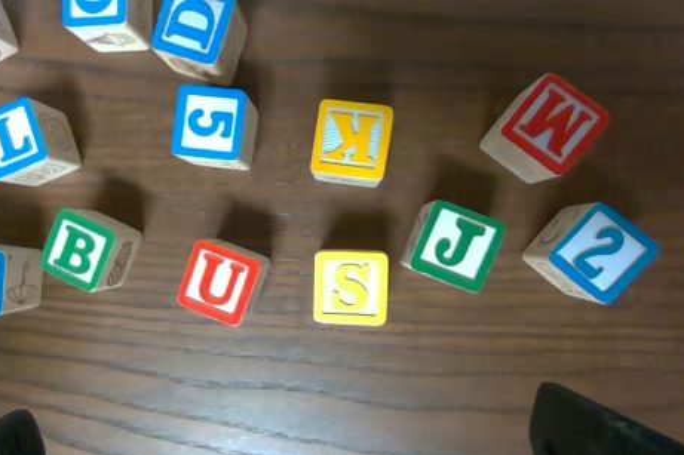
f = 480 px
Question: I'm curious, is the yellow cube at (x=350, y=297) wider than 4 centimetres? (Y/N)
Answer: N

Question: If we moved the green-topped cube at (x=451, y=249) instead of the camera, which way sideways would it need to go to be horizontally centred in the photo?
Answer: left

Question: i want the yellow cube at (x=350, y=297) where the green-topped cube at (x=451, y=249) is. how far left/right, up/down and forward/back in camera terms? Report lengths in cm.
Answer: 3.9 to the right, then 1.9 up, then 0.7 back

